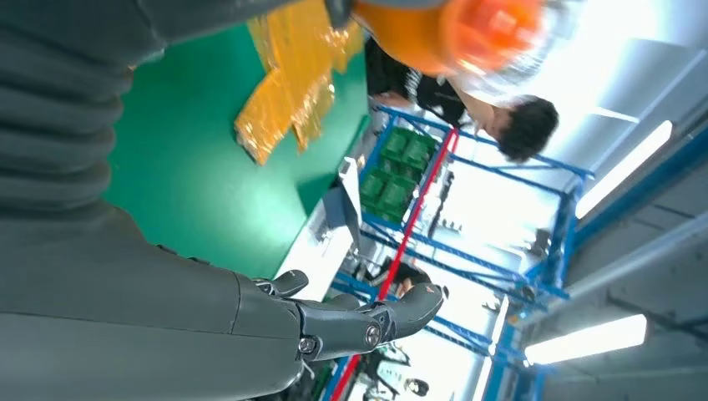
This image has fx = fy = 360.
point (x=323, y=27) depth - 67.0 centimeters
